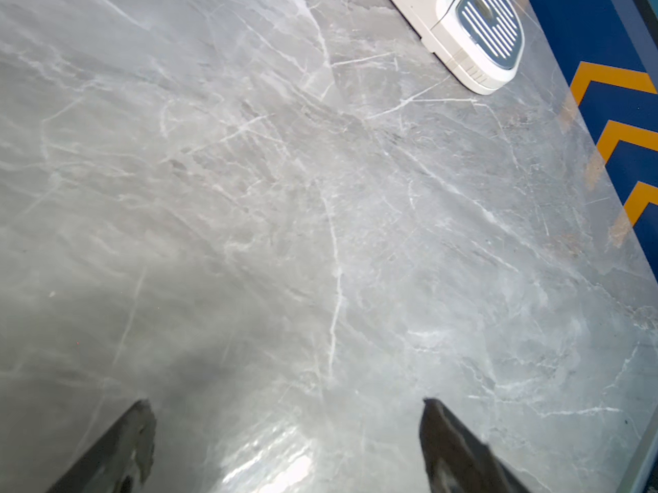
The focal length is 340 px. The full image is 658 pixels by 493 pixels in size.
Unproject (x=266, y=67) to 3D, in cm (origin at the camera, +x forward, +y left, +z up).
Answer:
(18.6, 3.6, 9.5)

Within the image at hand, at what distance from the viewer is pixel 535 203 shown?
32.2cm

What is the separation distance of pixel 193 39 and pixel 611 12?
0.555m

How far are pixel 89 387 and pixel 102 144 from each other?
87 millimetres

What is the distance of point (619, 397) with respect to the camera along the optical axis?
0.320 metres

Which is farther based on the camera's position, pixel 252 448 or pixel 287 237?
pixel 287 237

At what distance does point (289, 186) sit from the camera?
7.02 inches

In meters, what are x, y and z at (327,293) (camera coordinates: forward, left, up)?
(0.178, 0.002, -0.022)

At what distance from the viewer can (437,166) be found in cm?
25.4

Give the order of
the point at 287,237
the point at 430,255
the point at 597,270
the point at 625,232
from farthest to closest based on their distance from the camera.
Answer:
the point at 625,232, the point at 597,270, the point at 430,255, the point at 287,237

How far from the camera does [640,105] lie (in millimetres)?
469

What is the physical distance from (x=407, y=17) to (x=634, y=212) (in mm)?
429

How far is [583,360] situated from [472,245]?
5.46 inches

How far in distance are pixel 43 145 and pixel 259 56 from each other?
4.56 inches

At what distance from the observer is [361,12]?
24.6cm

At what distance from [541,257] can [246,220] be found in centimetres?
25.8

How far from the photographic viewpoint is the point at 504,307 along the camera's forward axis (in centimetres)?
26.1

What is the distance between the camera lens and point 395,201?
22.2 centimetres

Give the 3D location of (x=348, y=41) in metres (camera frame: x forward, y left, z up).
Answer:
(0.230, -0.012, 0.133)

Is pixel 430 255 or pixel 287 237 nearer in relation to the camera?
pixel 287 237

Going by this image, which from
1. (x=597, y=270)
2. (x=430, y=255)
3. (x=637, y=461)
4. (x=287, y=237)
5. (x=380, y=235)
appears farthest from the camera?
(x=597, y=270)

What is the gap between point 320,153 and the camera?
19.5 cm

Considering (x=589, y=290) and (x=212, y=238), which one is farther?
(x=589, y=290)
